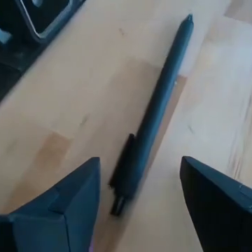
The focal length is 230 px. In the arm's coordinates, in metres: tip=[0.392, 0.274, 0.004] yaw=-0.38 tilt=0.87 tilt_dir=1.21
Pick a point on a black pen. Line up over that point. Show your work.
Black pen: at (158, 105)
Going straight down, the gripper lands at: (141, 170)
Error right in the picture ≈ 0.011 m
Error up in the picture ≈ 0.038 m
Picture right, in the arm's axes = (cos(yaw), sin(yaw)) = (cos(-0.38), sin(-0.38)) = (0.929, -0.371)
Picture up, in the arm's axes = (-sin(yaw), cos(yaw)) = (0.371, 0.929)
Move = error right × picture right + error up × picture up = 0.011 × (0.929, -0.371) + 0.038 × (0.371, 0.929) = (0.024, 0.031) m
New position = tip + move = (0.392, 0.274) + (0.024, 0.031) = (0.416, 0.305) m
Distance to move = √(0.024² + 0.031²) = 0.039 m
Lined up already (within 0.02 m)? 0.039 ≥ 0.02, so no
